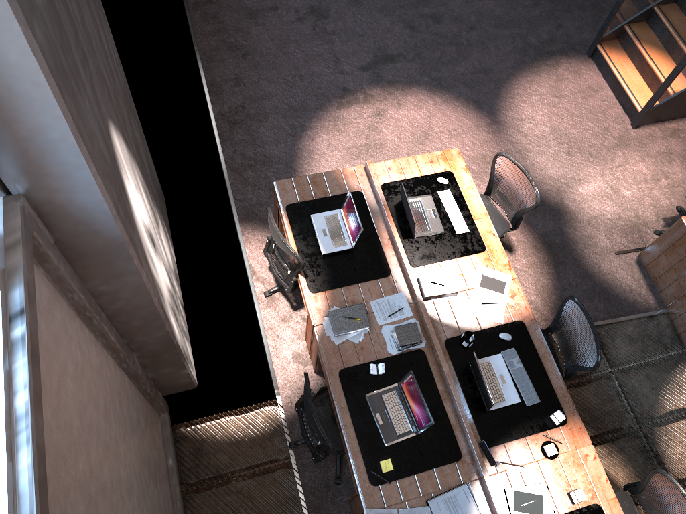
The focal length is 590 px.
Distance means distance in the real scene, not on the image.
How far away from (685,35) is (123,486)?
7063mm

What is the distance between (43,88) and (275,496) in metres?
3.74

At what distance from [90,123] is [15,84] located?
548 mm

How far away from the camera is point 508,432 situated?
14.1 ft

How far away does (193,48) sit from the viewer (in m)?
6.76

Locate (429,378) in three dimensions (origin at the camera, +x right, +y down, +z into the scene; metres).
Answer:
(0.64, 0.91, 4.42)

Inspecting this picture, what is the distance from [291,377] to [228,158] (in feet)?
7.86

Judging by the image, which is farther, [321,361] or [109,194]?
[321,361]

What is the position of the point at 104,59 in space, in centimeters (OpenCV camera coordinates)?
(-130, -107, 324)

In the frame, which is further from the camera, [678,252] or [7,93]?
[678,252]

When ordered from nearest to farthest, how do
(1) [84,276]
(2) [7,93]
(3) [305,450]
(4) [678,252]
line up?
(2) [7,93], (1) [84,276], (3) [305,450], (4) [678,252]

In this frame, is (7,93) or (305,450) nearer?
(7,93)

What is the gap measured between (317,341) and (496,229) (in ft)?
6.70

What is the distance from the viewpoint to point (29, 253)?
212 cm

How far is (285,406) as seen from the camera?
16.3 feet

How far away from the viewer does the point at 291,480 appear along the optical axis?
4718 mm

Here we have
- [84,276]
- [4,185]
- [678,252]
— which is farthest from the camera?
[678,252]

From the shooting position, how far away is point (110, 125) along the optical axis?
114 inches

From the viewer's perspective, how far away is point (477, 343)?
4.59 metres

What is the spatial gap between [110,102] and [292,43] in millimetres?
4209

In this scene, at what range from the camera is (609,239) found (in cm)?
602

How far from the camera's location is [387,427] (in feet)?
13.8

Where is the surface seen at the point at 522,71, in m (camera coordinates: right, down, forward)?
(2.12, -2.19, 7.02)
